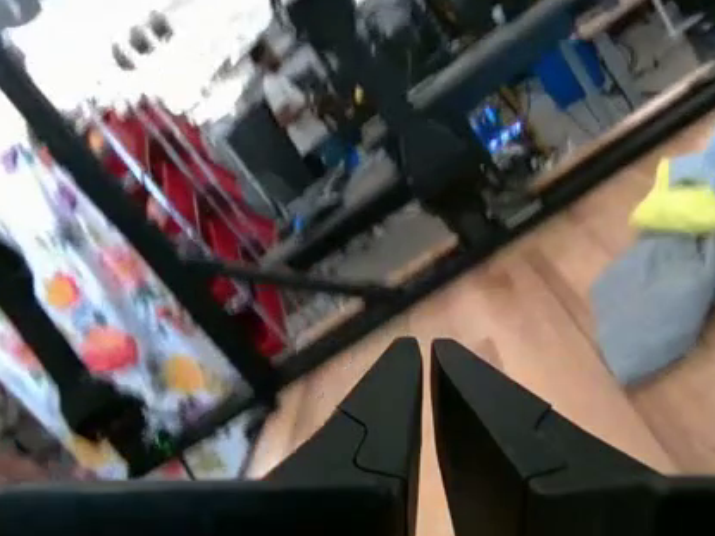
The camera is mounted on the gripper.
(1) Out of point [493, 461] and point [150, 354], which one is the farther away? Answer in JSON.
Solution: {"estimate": "point [150, 354]"}
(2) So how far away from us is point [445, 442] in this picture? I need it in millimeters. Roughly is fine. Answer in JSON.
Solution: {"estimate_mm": 91}
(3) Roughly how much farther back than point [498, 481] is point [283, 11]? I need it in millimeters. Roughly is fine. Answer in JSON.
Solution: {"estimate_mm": 612}
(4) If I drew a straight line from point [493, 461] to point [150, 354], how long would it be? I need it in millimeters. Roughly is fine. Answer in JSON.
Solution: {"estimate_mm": 2540}
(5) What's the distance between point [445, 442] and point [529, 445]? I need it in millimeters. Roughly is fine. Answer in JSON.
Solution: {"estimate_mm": 28}
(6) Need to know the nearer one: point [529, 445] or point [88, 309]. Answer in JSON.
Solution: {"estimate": "point [529, 445]"}
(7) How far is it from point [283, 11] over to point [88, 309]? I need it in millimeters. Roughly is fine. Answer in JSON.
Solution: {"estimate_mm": 2021}
